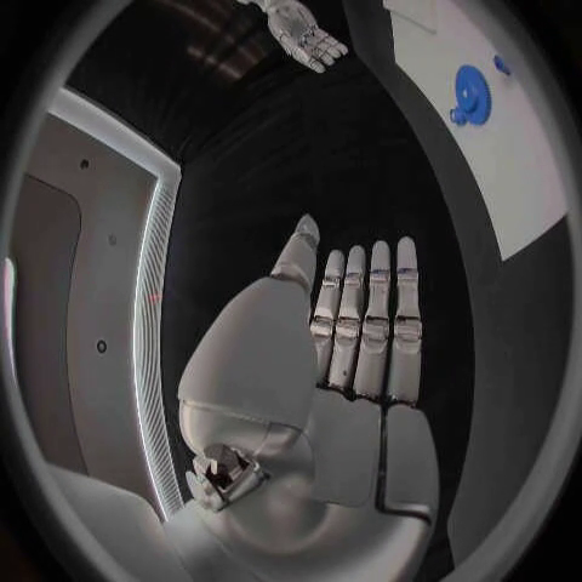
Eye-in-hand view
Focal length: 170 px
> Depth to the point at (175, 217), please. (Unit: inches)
The point at (175, 217) sits about 51.3 in away.
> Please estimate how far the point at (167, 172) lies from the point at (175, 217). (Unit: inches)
Approximately 17.1 in.
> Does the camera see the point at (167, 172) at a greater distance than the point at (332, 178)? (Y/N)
Y
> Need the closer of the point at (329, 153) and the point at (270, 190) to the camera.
That would be the point at (329, 153).
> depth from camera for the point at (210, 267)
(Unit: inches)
It's 38.1 in away.
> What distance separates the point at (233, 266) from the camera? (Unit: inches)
It's about 34.4 in away.
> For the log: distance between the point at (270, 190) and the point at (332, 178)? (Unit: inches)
The distance is about 12.9 in.
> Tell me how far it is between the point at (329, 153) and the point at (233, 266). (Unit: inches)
roughly 26.9 in
